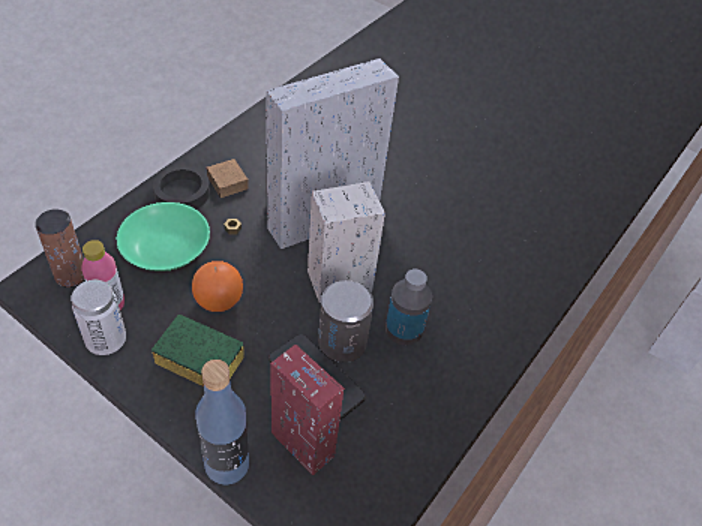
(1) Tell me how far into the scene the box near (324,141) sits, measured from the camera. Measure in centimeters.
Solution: around 106.0 cm
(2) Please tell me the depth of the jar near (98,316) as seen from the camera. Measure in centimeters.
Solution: around 95.3 cm
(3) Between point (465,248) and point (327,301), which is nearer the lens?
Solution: point (327,301)
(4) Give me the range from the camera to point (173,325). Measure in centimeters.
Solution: around 102.5 cm
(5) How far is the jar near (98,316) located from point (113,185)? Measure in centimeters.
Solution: around 168.3 cm
